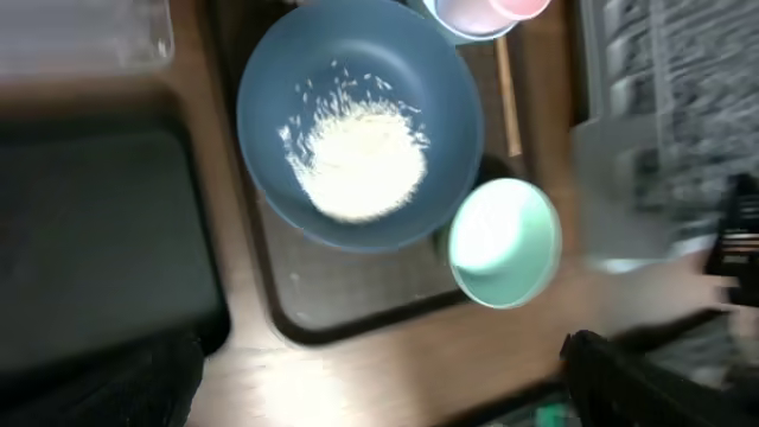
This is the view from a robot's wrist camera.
the black tray at [340, 294] lateral offset relative to the gripper - left 4 cm
camera-to-black tray at [340, 294] distance - 35 cm
